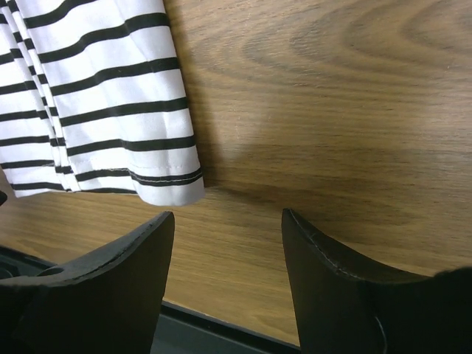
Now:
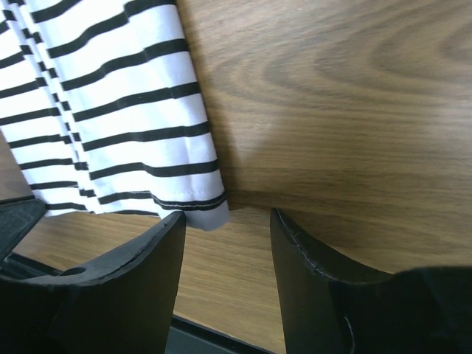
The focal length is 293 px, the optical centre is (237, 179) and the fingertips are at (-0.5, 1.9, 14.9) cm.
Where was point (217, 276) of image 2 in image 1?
[193, 255]
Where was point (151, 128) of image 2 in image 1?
[130, 102]
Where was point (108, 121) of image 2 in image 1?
[86, 95]
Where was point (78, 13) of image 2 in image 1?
out of view
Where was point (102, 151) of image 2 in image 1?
[80, 127]
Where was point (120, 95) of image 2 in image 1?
[99, 68]
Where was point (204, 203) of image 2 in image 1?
[180, 178]
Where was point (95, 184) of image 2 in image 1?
[72, 161]
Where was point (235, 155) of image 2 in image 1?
[213, 131]
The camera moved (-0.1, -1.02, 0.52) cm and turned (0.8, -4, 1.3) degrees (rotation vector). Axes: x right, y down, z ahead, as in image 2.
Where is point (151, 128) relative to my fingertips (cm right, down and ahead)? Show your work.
In image 1: (130, 102)
Lens distortion: small
Corrected for the turn = (130, 102) rotated by (-0.8, 4, -1.3) degrees = (151, 110)
Parallax in y = 110 - 128 = -18 px
Pixels from centre = 110 - 179 = -69 px
Depth = (focal length * move down - pixels from centre * move ahead) / parallax = (293 * (-1.02) - (-69) * 0.52) / (-18) = (-298.86 - (-35.88)) / (-18) = -262.98 / (-18) = 14.6 cm
Right of the camera = (x - centre x) * depth / focal length = (151 - 237) * 14.6 / 293 = -4.3 cm
Down from the camera = (y - centre y) * depth / focal length = (128 - 179) * 14.6 / 293 = -2.5 cm
Offset = (right, down, depth) - fingertips = (-4.3, -2.5, 14.6) - (-0.5, 1.9, 14.9) = (-3.8, -4.4, -0.3) cm
Between the fingers? no
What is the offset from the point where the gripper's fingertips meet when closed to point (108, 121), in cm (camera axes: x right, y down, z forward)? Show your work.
In image 1: (86, 95)
Lens distortion: small
Corrected for the turn = (86, 95) rotated by (-0.8, 4, -1.3) degrees = (110, 105)
Parallax in y = 105 - 121 = -16 px
Pixels from centre = 105 - 179 = -74 px
Depth = (focal length * move down - pixels from centre * move ahead) / parallax = (293 * (-1.02) - (-74) * 0.52) / (-16) = (-298.86 - (-38.48)) / (-16) = -260.38 / (-16) = 16.3 cm
Right of the camera = (x - centre x) * depth / focal length = (108 - 237) * 16.3 / 293 = -7.2 cm
Down from the camera = (y - centre y) * depth / focal length = (121 - 179) * 16.3 / 293 = -3.2 cm
Offset = (right, down, depth) - fingertips = (-7.2, -3.2, 16.3) - (-0.5, 1.9, 14.9) = (-6.7, -5.1, 1.4) cm
Between the fingers? no
